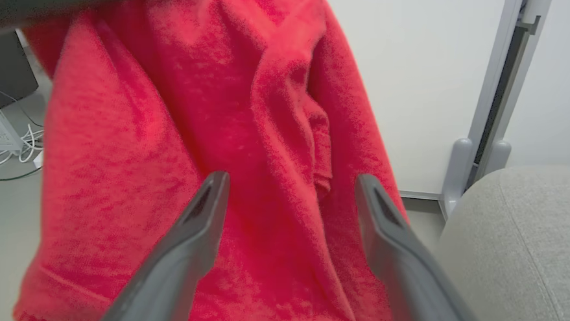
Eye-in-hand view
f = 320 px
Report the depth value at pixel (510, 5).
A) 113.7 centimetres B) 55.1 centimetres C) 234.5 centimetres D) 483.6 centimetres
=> B
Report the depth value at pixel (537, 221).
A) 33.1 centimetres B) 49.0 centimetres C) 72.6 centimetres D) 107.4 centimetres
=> A
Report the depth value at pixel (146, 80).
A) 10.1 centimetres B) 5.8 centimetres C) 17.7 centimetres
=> A
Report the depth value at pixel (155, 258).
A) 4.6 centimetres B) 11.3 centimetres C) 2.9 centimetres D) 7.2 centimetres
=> D
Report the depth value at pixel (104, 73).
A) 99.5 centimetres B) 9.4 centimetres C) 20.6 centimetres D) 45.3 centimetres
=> B
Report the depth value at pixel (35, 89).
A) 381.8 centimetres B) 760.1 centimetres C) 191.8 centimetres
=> C
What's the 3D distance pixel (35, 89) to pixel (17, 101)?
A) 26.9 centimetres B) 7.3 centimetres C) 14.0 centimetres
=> C
